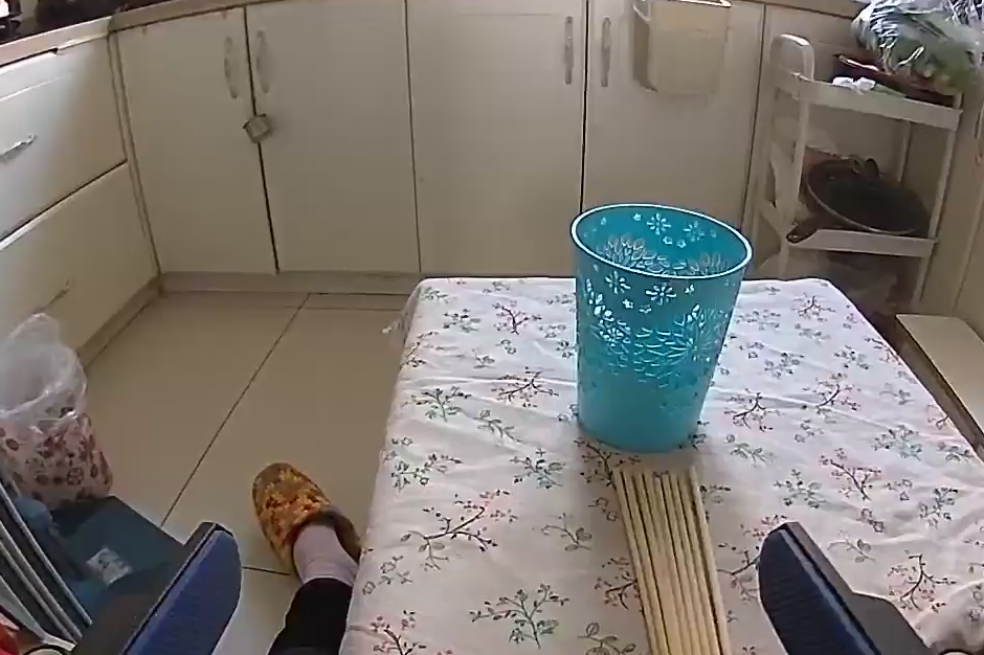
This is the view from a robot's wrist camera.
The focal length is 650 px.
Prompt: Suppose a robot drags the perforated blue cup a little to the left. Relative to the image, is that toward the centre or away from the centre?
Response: toward the centre

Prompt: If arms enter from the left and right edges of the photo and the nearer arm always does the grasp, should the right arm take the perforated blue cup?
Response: yes

